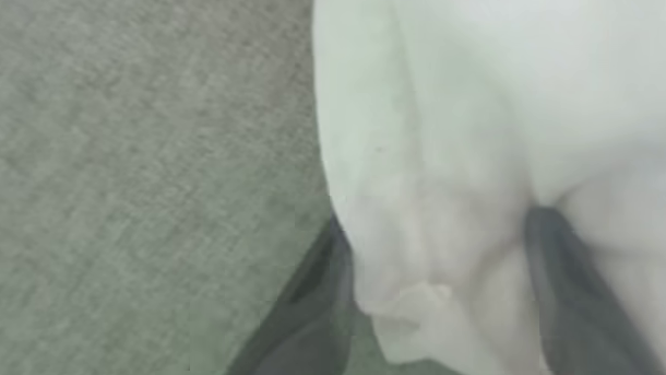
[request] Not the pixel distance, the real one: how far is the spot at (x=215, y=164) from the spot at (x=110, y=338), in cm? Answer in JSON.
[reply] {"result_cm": 4}
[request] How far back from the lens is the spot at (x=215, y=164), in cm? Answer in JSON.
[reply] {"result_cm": 10}
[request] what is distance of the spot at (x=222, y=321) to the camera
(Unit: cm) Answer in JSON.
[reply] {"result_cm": 10}
